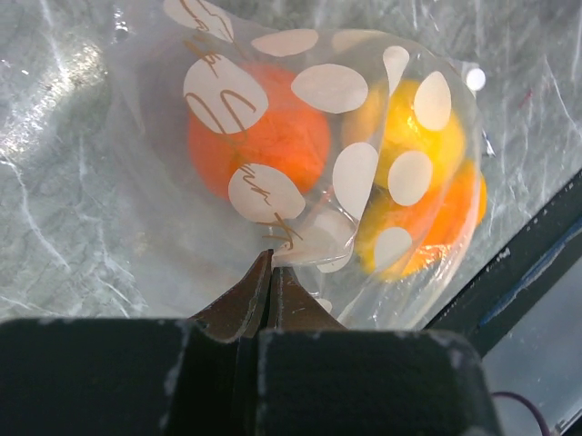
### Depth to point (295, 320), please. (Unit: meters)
0.081 meters.

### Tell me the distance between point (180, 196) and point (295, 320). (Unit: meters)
0.156 meters.

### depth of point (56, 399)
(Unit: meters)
0.029 meters.

